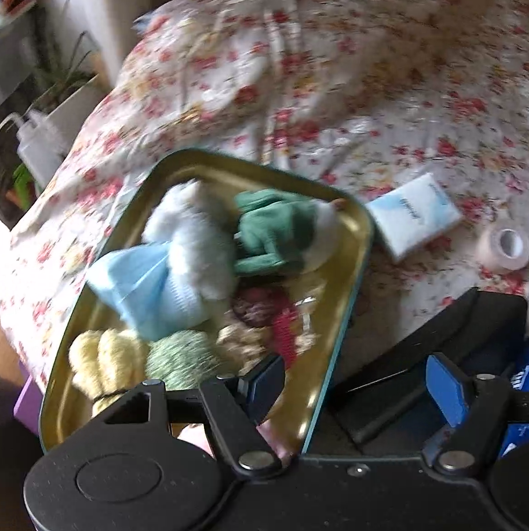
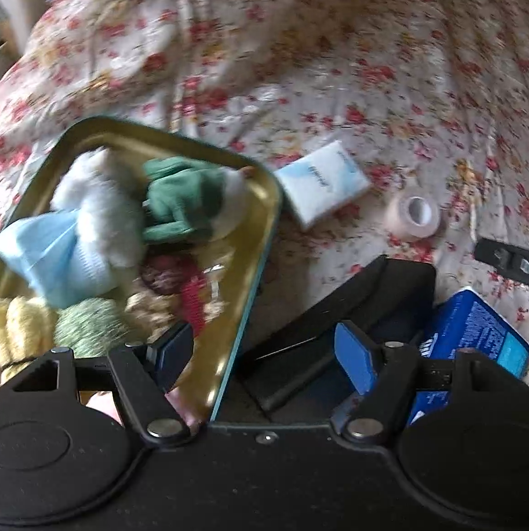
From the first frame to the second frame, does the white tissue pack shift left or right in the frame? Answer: Left
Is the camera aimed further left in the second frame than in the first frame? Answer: No
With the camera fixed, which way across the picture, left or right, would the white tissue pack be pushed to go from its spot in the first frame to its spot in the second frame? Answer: Left
